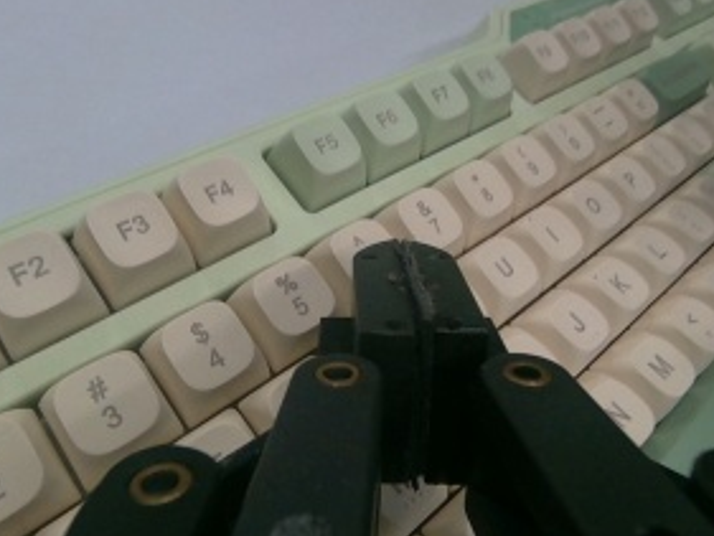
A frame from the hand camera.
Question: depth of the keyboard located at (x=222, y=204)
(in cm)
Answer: 11.0 cm

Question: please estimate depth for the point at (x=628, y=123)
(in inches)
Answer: 6.6 in

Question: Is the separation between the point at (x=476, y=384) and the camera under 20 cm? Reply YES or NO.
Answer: YES

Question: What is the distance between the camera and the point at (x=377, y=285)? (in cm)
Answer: 8.7 cm

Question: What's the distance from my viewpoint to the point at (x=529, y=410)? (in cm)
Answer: 6.4 cm

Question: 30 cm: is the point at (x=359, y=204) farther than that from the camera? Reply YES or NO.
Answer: NO

